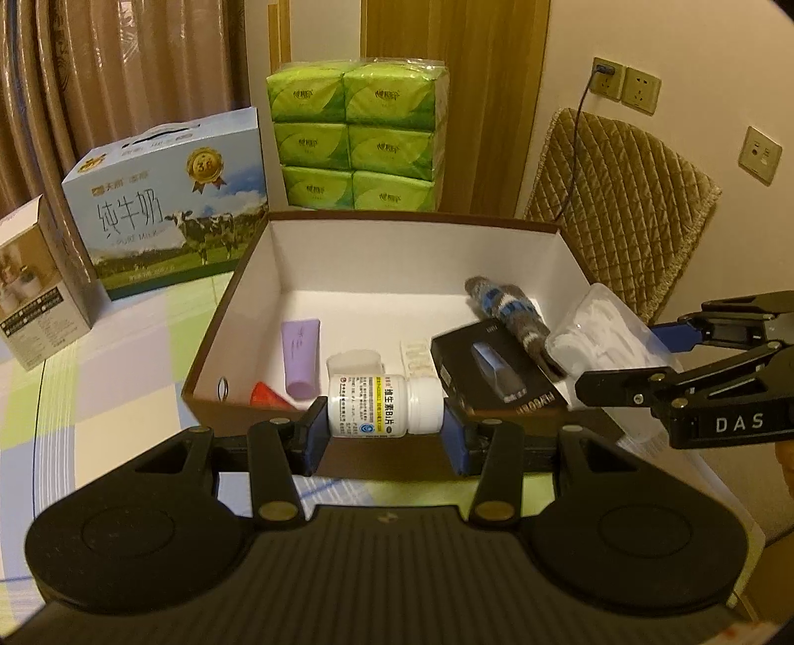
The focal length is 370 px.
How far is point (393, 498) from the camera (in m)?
0.290
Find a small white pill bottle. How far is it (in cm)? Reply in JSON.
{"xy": [387, 404], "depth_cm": 14.2}
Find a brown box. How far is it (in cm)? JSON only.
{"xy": [381, 281], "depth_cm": 45.4}
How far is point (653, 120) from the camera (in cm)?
55.0
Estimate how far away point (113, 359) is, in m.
0.371
